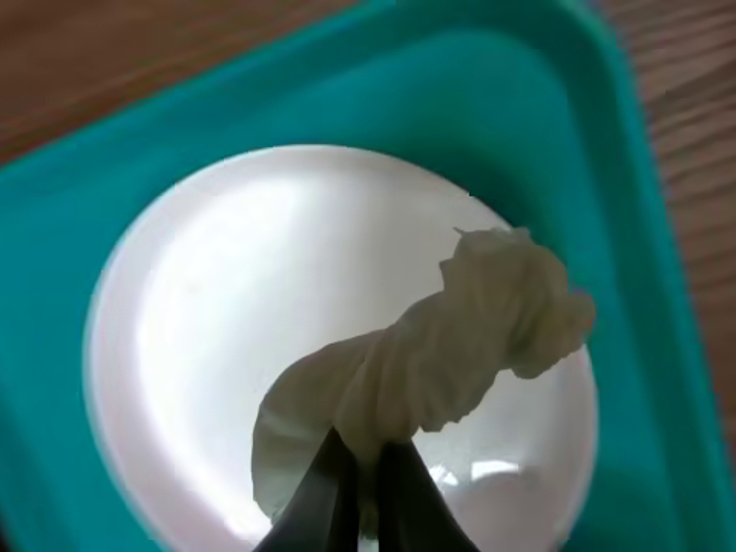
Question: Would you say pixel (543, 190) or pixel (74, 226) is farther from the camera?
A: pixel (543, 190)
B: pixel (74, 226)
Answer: B

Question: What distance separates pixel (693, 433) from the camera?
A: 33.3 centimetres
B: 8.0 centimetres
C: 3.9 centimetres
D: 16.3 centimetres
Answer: D

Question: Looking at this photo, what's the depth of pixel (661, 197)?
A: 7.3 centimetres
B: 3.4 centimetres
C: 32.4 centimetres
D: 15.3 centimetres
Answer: D

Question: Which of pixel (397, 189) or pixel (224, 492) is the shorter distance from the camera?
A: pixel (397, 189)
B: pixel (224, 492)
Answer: A

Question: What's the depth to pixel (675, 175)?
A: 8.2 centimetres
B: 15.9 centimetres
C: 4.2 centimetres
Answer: B

